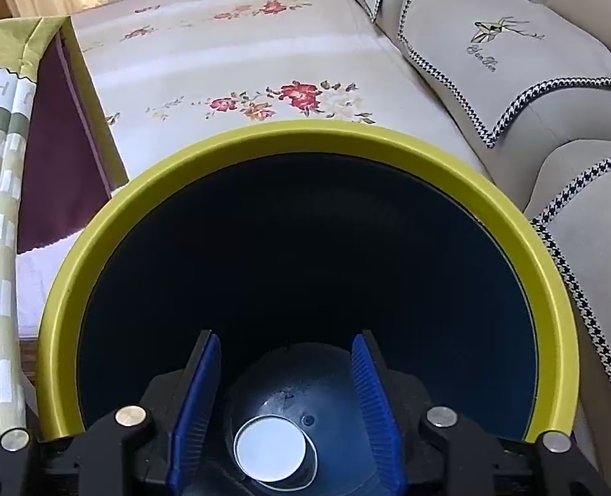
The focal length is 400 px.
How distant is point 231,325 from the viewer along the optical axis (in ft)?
0.92

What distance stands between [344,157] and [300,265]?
82 mm

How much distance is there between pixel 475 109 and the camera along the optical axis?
2.567 ft

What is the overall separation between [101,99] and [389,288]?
4.009 ft

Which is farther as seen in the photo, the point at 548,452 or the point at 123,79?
the point at 123,79

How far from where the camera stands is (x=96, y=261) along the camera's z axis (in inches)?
6.87

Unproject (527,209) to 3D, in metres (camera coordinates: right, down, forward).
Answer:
(0.444, -0.076, 0.699)

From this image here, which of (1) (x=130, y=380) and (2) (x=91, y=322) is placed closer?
(2) (x=91, y=322)

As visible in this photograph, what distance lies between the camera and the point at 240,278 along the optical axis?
0.26 m

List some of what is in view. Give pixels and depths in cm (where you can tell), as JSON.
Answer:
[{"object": "beige sofa", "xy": [610, 82]}, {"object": "yellow-rimmed dark blue bin", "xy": [555, 313], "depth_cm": 14.8}, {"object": "white round lid", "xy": [271, 451]}]

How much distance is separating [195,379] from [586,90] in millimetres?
869

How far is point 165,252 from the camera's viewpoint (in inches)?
8.48

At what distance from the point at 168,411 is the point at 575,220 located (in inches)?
25.94

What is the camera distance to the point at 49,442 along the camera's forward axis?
6.8 cm

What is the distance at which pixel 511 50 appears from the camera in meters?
0.70

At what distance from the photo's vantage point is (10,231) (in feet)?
0.47

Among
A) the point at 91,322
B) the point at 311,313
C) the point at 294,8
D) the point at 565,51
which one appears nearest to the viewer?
the point at 91,322

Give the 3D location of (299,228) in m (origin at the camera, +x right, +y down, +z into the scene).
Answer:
(-0.004, -0.012, 0.249)
